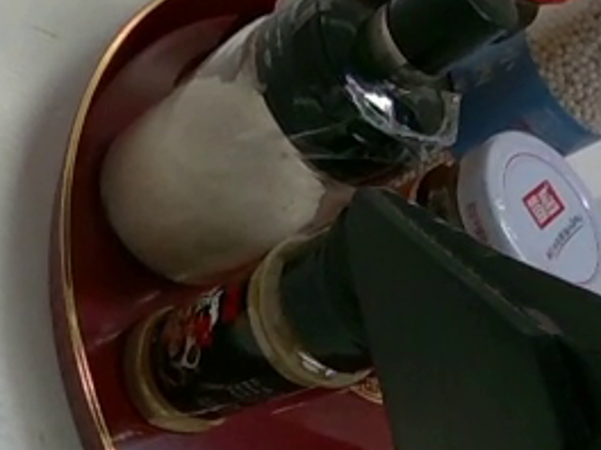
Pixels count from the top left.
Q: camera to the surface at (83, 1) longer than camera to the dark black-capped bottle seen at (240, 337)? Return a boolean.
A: true
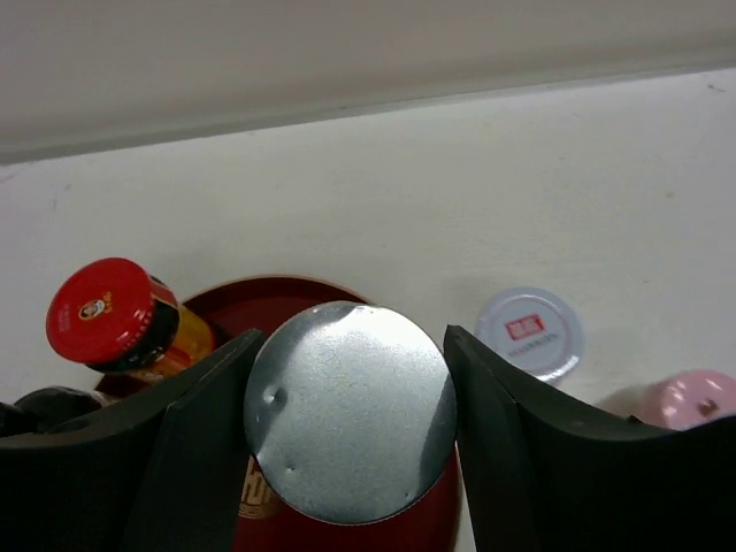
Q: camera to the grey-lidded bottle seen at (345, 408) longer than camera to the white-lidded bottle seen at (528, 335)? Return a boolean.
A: false
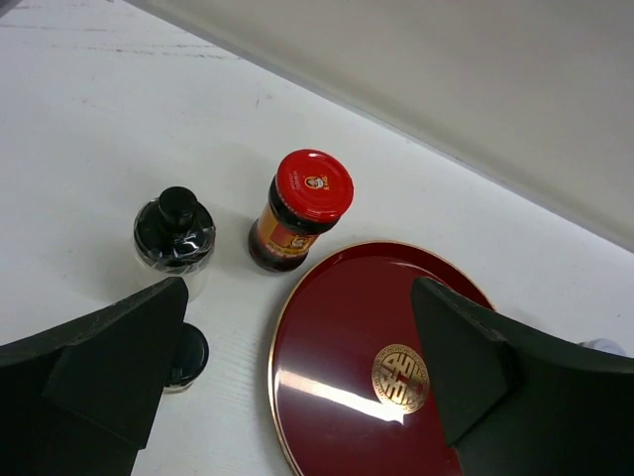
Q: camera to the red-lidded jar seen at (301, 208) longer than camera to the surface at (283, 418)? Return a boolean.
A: false
